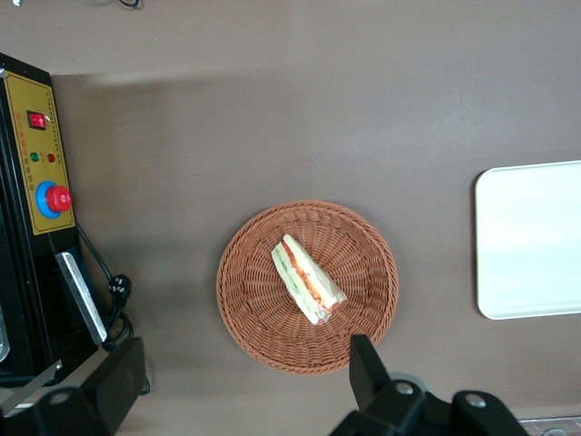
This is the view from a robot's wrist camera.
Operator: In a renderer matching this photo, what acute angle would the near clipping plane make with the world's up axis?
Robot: 83°.
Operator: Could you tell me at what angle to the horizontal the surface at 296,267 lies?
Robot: 39°.
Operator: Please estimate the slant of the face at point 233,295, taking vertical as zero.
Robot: 31°.
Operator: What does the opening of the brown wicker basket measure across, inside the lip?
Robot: 273mm.
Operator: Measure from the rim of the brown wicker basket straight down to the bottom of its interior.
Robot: 47mm.
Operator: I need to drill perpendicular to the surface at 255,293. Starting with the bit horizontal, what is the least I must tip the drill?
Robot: 82°.
